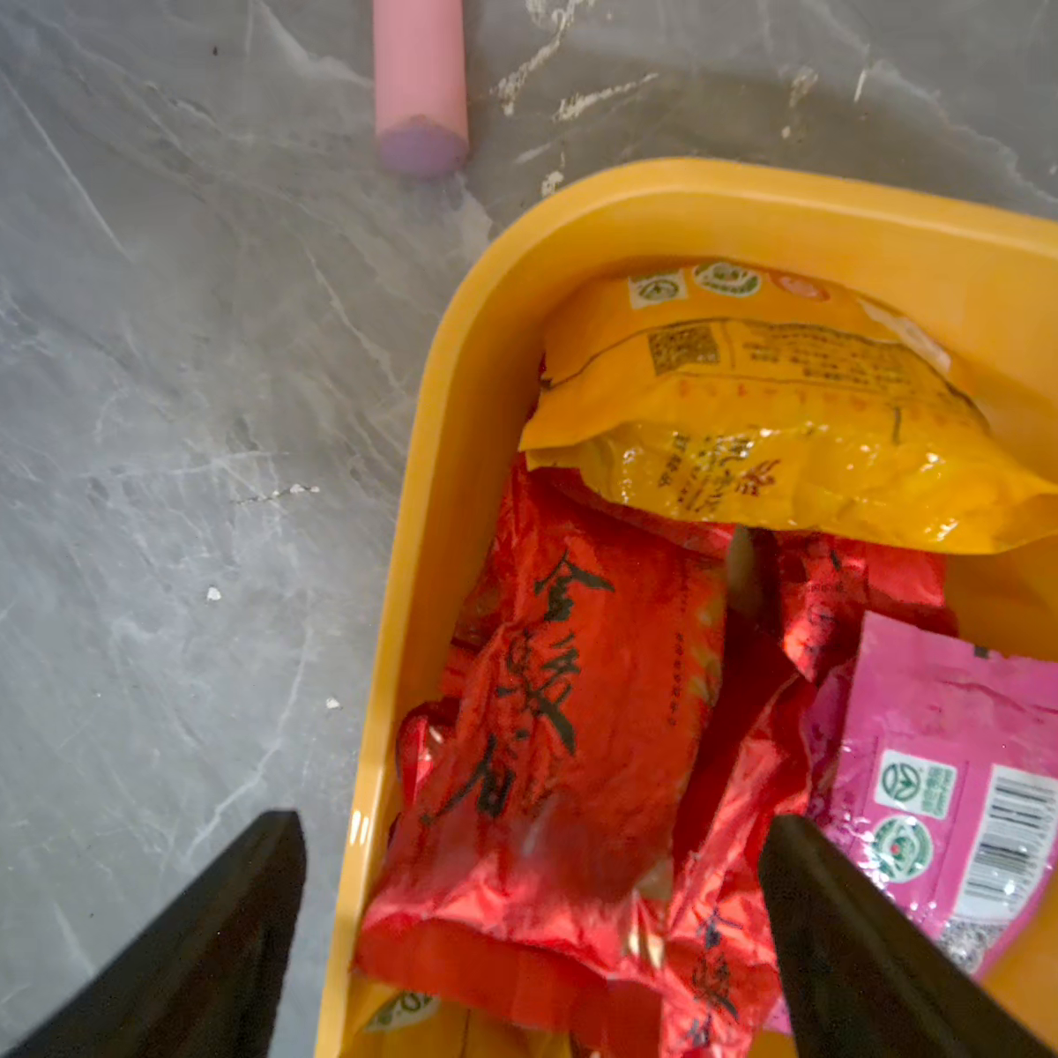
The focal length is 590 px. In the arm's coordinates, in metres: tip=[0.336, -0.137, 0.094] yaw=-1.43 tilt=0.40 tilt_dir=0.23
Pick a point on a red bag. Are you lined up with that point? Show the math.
Red bag: at (549, 734)
Spot straight below the gripper: (521, 831)
Error right in the picture ≈ 0.005 m
Error up in the picture ≈ 0.013 m
Picture right, in the arm's axes = (cos(yaw), sin(yaw)) = (cos(-1.43), sin(-1.43)) = (0.140, -0.990)
Picture up, in the arm's axes = (-sin(yaw), cos(yaw)) = (0.990, 0.140)
Move = error right × picture right + error up × picture up = 0.005 × (0.140, -0.990) + 0.013 × (0.990, 0.140) = (0.014, -0.003) m
New position = tip + move = (0.336, -0.137) + (0.014, -0.003) = (0.350, -0.140) m
Length of the move = √(0.014² + (-0.003)²) = 0.014 m
Lined up (within 0.02 m)? 0.014 < 0.02, so yes
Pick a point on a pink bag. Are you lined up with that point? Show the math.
Pink bag: at (952, 778)
Spot straight below the gripper: (521, 831)
Error right in the picture ≈ 0.094 m
Error up in the picture ≈ -0.007 m, ignoring height (the point only appears above the landing spot because of the viewpoint)
Picture right, in the arm's axes = (cos(yaw), sin(yaw)) = (cos(-1.43), sin(-1.43)) = (0.140, -0.990)
Picture up, in the arm's axes = (-sin(yaw), cos(yaw)) = (0.990, 0.140)
Move = error right × picture right + error up × picture up = 0.094 × (0.140, -0.990) + (-0.007) × (0.990, 0.140) = (0.006, -0.094) m
New position = tip + move = (0.336, -0.137) + (0.006, -0.094) = (0.342, -0.231) m
Length of the move = √(0.006² + (-0.094)²) = 0.094 m
Lined up (within 0.02 m)? 0.094 ≥ 0.02, so no
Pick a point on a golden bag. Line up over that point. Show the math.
Golden bag: at (767, 413)
Spot straight below the gripper: (521, 831)
Error right in the picture ≈ 0.045 m
Error up in the picture ≈ 0.066 m
Picture right, in the arm's axes = (cos(yaw), sin(yaw)) = (cos(-1.43), sin(-1.43)) = (0.140, -0.990)
Picture up, in the arm's axes = (-sin(yaw), cos(yaw)) = (0.990, 0.140)
Move = error right × picture right + error up × picture up = 0.045 × (0.140, -0.990) + 0.066 × (0.990, 0.140) = (0.072, -0.035) m
New position = tip + move = (0.336, -0.137) + (0.072, -0.035) = (0.408, -0.172) m
Length of the move = √(0.072² + (-0.035)²) = 0.080 m
Lined up before the move (within 0.02 m)? 0.080 ≥ 0.02, so no
